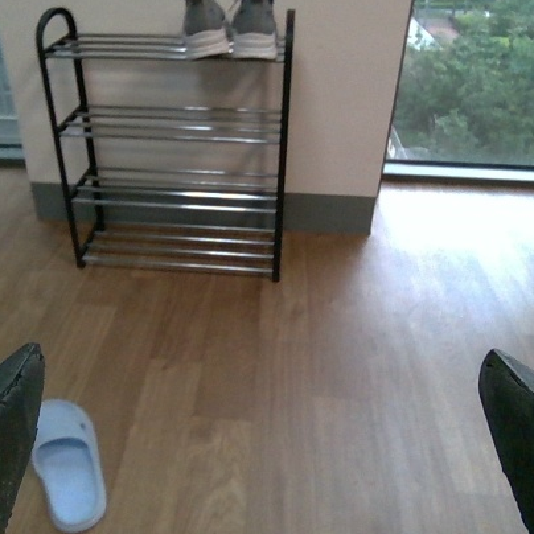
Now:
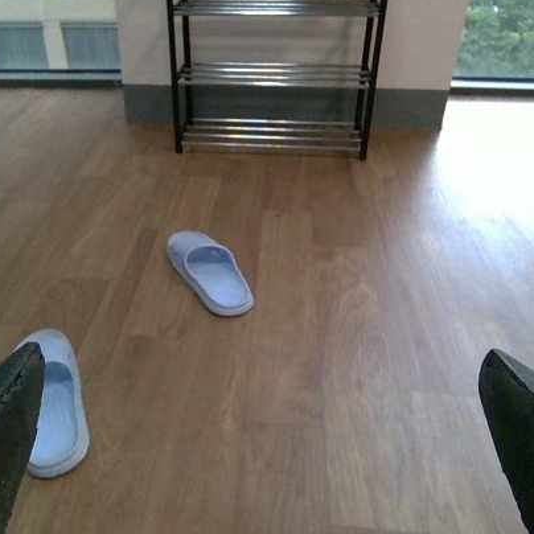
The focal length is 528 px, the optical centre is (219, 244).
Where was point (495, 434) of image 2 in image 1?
on the gripper
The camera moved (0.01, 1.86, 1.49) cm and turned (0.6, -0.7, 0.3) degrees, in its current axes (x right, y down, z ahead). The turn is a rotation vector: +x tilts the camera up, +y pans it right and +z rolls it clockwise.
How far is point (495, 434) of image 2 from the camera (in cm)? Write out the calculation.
Same point in image 1: it moves with the camera, so can't triangulate
Depth: about 9.7 cm
